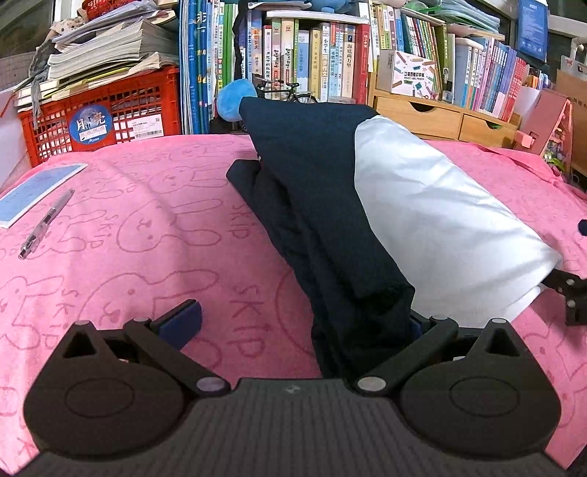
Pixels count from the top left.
Operator: What distance separates point [120, 59] from the camera in centimetres?
Robot: Depth: 28 cm.
Operator: Point [282, 262]: less than 30 cm from camera? Yes or no?
Robot: yes
Operator: Is point [202, 274] more than 10 cm from where the picture was taken? Yes or no?
Robot: yes
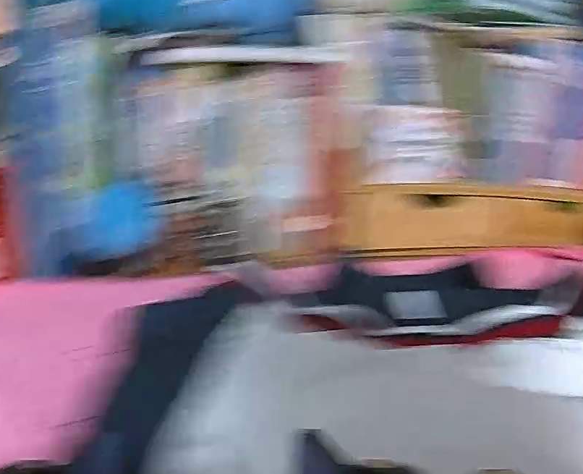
Operator: What distance separates point [250, 157] from the camera in centimetres?
Robot: Depth: 62 cm.
Operator: Point [31, 281]: less than 27 cm from camera? Yes or no?
Robot: no
Operator: Is point [508, 18] more than 30 cm from where the picture was taken? Yes or no?
Robot: yes
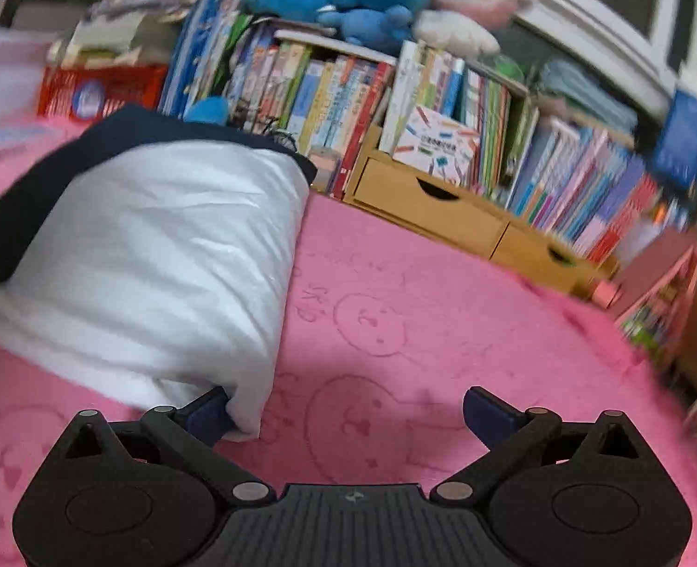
Operator: What distance separates point [377, 344] from the camera in centimetres?
Robot: Depth: 23 cm.
Operator: Point [114, 95]: less than 26 cm from camera? Yes or no?
Robot: no
Operator: Is point [402, 68] more than 78 cm from where the picture was taken? Yes or no?
Robot: no
